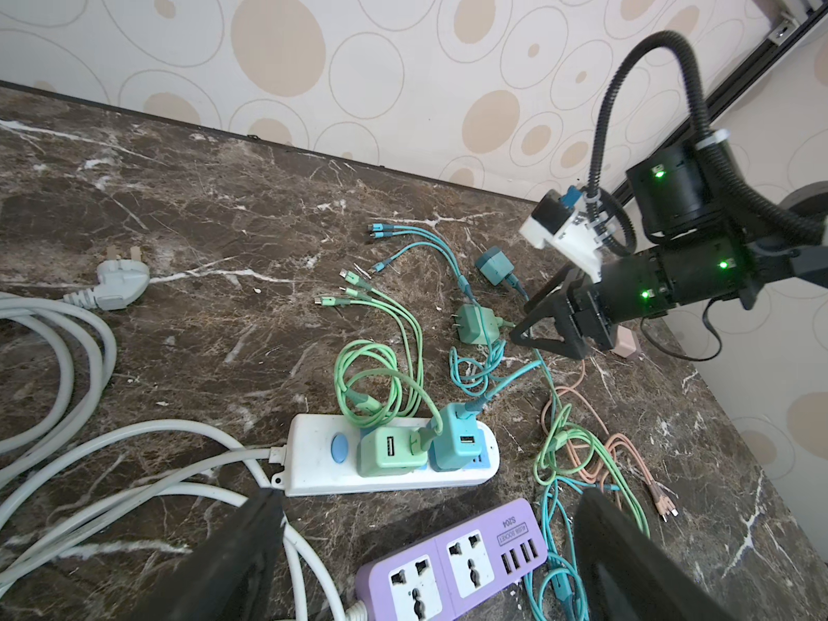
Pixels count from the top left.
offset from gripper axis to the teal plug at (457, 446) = right: 25 millimetres and down: 120 millimetres
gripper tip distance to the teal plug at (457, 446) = 181 millimetres
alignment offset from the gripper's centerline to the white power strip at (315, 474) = left: 79 millimetres and down: 127 millimetres
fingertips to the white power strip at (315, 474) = 189 millimetres
